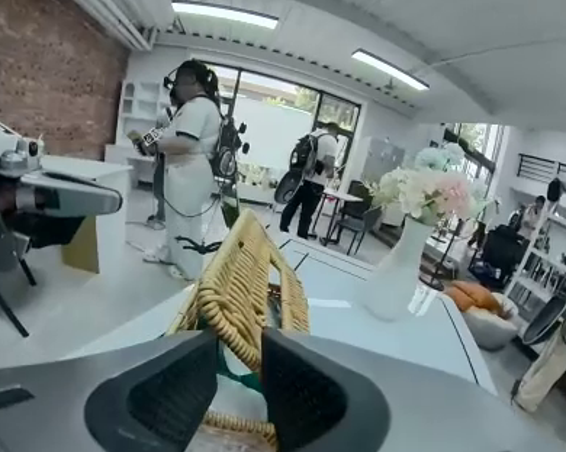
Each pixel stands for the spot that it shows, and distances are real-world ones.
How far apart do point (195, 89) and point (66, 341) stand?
66.69 inches

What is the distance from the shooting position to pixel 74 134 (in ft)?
6.404

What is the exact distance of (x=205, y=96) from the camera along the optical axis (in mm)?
1166

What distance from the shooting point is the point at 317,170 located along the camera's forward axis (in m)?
2.436

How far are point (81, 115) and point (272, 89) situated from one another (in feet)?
10.887

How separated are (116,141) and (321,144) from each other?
3.469 meters

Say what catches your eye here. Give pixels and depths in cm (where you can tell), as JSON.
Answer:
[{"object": "white vase", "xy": [402, 271], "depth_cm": 40.2}, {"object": "lid", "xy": [238, 277]}]

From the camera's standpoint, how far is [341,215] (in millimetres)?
3278

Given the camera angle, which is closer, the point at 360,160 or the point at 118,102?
the point at 118,102

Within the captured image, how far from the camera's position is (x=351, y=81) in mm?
3822

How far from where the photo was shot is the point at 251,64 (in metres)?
3.423

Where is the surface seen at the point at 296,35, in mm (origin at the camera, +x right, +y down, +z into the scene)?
(320, -2806, 2661)

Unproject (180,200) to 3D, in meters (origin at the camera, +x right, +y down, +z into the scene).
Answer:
(-0.632, -0.160, 1.256)

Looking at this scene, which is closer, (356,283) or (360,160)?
(356,283)

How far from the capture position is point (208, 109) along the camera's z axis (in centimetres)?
112.8

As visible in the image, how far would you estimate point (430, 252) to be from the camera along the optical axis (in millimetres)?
3570

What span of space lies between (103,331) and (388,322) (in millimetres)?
1418

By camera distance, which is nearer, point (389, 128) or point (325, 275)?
point (325, 275)
